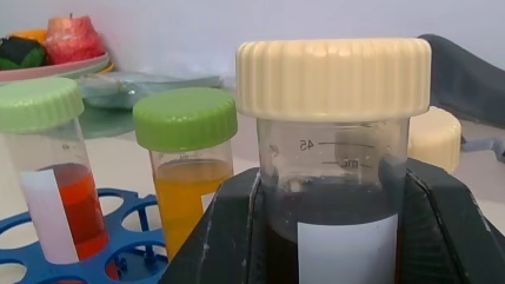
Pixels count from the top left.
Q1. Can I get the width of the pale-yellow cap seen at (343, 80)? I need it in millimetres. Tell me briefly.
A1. Looks like 12 mm.

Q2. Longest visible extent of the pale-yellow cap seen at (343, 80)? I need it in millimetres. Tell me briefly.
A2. It measures roughly 31 mm.

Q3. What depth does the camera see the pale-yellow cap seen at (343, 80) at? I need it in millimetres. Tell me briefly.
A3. It's roughly 67 mm from the lens.

